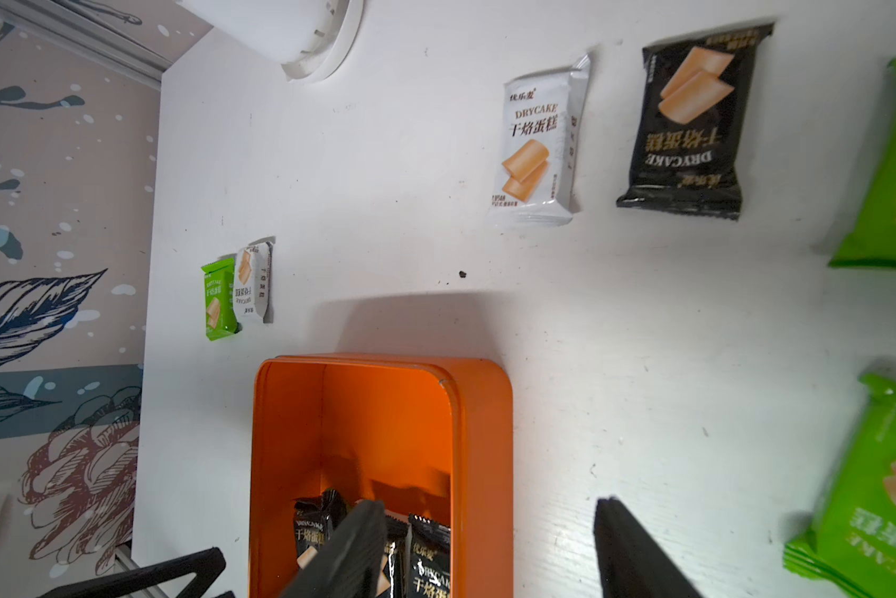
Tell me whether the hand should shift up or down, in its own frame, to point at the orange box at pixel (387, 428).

For pointing at the orange box at pixel (387, 428), the required vertical shift in the gripper's frame is down.

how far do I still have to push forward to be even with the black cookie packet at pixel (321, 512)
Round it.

10 centimeters.

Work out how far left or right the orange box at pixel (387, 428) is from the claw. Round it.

Close to 8 centimeters left.

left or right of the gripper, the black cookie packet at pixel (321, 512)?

For the black cookie packet at pixel (321, 512), it's left.

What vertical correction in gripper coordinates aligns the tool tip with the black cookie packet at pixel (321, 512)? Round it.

The up/down offset of the black cookie packet at pixel (321, 512) from the tool axis, in the gripper's frame, is 14 centimeters down.

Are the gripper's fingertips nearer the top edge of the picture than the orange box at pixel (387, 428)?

No.

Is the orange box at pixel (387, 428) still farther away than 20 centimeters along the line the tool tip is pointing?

No

